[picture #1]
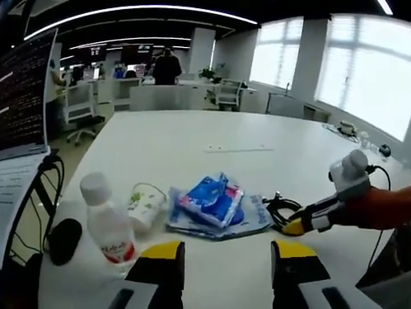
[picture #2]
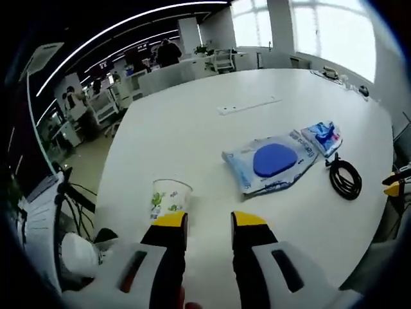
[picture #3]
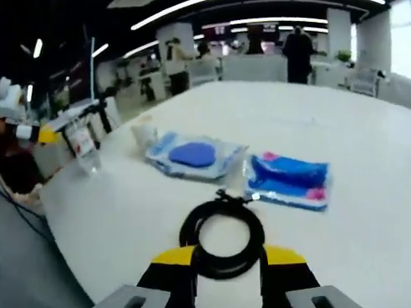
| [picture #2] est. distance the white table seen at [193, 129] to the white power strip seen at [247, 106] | 8.8 inches |
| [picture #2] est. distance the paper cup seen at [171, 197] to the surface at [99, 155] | 97.4 inches |
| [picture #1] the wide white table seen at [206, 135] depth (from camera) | 29.6 inches |
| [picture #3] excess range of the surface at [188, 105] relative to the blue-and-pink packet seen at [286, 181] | 19.0 inches |
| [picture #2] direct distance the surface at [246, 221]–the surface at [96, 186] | 81.5 inches |
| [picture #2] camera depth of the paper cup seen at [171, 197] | 7.5 inches |
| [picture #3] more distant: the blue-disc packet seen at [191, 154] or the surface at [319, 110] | the surface at [319, 110] |
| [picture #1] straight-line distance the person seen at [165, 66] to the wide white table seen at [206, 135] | 87.9 inches |
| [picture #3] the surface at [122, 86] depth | 176.6 inches |
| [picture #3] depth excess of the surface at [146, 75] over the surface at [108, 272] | 155.5 inches |
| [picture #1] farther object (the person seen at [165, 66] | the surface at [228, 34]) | the surface at [228, 34] |
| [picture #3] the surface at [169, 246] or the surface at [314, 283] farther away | the surface at [169, 246] |
